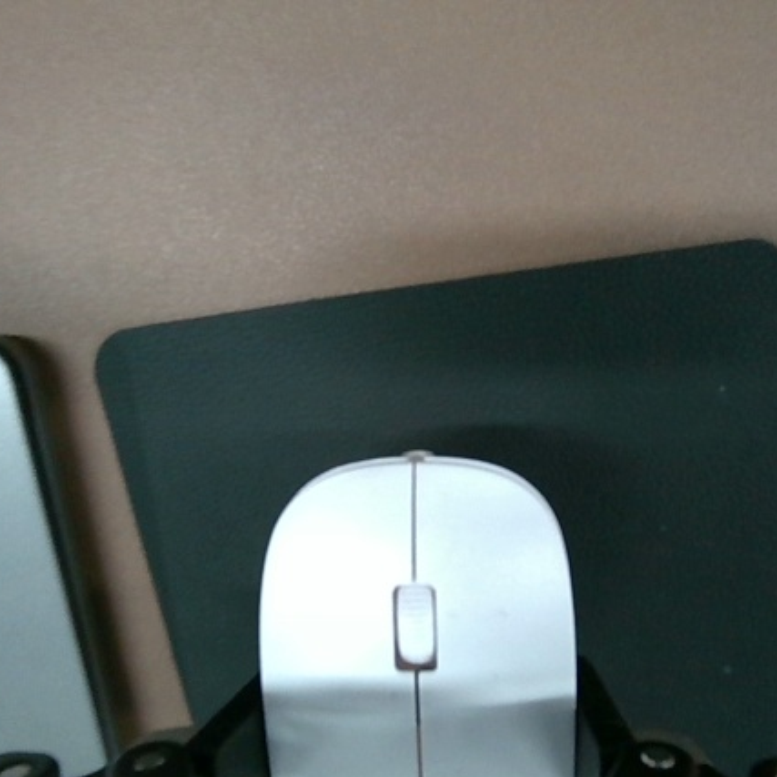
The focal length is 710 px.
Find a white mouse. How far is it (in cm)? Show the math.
Pixel: (421, 645)
Edges: (261, 663), (574, 663)
Size in the image = 574 - 261 = 313 px
Actual size ≈ 5.7 cm
Depth = focal length * actual size / size in the image = 710 * 5.7 / 313 = 12.9 cm
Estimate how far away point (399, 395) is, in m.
0.165
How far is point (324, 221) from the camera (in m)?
0.156
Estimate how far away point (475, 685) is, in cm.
12.7
